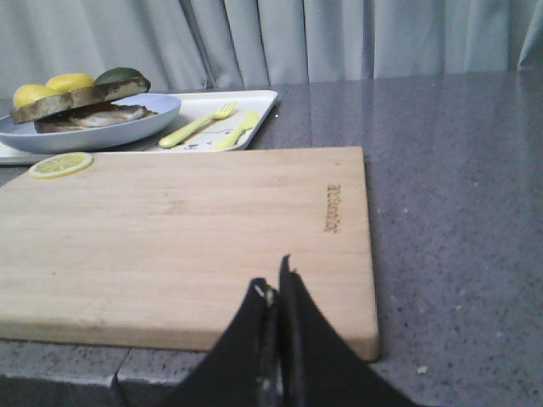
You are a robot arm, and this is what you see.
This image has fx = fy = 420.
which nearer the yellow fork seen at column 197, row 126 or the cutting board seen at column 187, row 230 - the cutting board
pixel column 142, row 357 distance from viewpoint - 0.211 m
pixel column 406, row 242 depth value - 0.277 m
